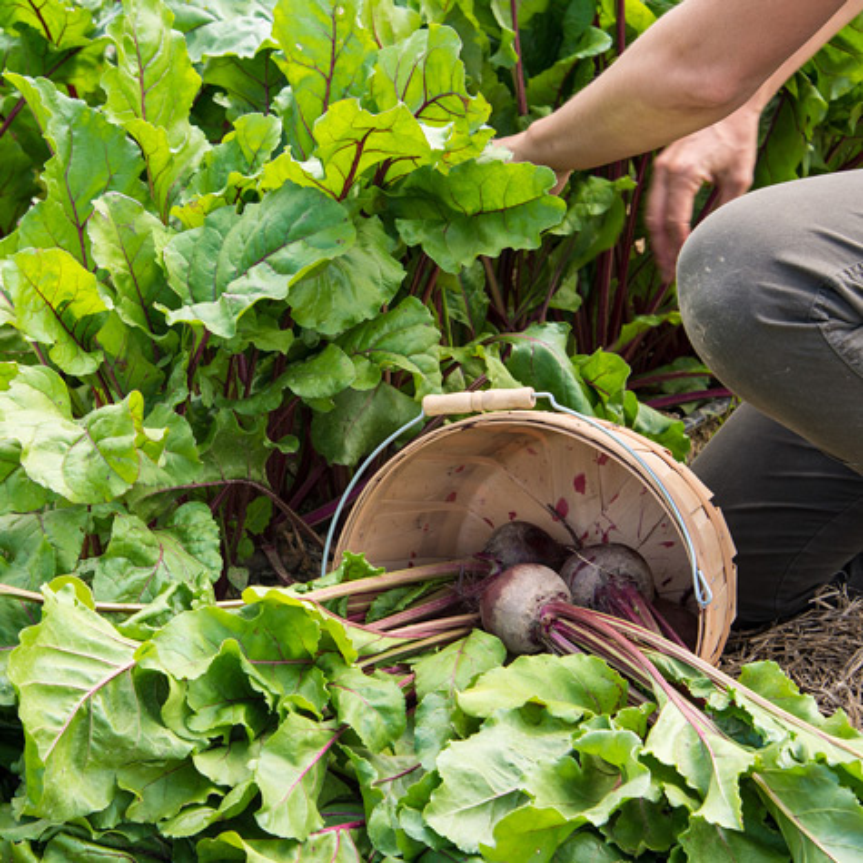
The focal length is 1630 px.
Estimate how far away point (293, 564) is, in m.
1.57
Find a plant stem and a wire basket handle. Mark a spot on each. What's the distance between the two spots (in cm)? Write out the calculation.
Plant stem: pixel (402, 578), depth: about 138.7 cm
Wire basket handle: pixel (522, 402), depth: about 127.1 cm
Difference in the image plane: about 17.6 cm
Depth difference = 138.7 - 127.1 = 11.6 cm
Distance = sqrt(difference in the image plane^2 + depth difference^2) = sqrt(17.6^2 + 11.6^2) = 21.1 cm
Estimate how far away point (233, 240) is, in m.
1.32
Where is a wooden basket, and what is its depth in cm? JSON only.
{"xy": [547, 495], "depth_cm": 147.6}
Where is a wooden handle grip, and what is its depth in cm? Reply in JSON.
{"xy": [480, 402], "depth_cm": 129.6}
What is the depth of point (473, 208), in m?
1.40
